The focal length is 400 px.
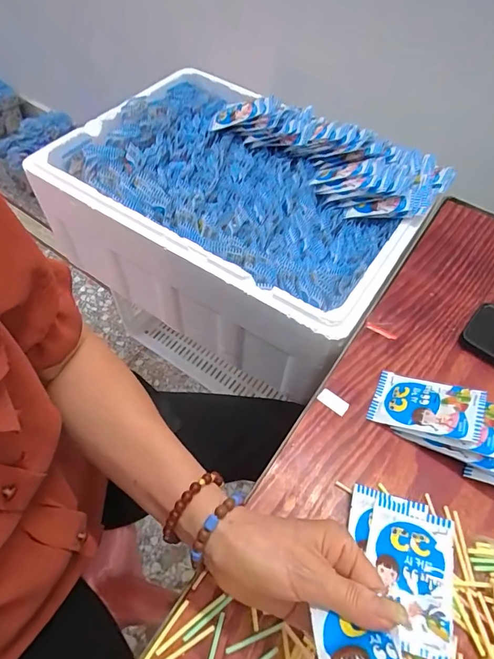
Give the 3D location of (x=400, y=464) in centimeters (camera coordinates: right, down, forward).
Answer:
(15.3, 13.5, 40.0)

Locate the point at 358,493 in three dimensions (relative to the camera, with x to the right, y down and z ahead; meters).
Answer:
(0.103, 0.152, 0.369)

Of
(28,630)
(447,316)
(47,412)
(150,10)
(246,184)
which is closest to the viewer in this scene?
(47,412)

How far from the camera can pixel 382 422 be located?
0.419m

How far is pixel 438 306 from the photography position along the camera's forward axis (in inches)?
20.57

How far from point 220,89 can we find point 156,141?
0.631ft

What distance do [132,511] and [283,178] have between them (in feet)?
1.900

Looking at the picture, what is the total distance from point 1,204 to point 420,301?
0.471m

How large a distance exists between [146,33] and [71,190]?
0.640m

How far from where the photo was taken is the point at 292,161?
0.732 metres

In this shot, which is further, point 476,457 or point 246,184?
point 246,184

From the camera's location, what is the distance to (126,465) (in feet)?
1.022

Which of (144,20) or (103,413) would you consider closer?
(103,413)

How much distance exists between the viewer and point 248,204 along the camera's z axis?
65.3 centimetres

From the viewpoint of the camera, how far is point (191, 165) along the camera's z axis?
0.703 metres

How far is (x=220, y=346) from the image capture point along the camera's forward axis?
0.664 metres

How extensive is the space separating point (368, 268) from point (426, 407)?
0.679 feet

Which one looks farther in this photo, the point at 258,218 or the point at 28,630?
the point at 258,218

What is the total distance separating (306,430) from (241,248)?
28.1 centimetres

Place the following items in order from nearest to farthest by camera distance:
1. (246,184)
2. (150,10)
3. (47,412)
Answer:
(47,412) < (246,184) < (150,10)

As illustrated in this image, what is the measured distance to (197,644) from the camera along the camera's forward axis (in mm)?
307

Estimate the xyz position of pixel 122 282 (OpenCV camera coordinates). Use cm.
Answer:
(-22.6, -8.5, 72.5)

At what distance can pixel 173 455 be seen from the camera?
0.314 meters
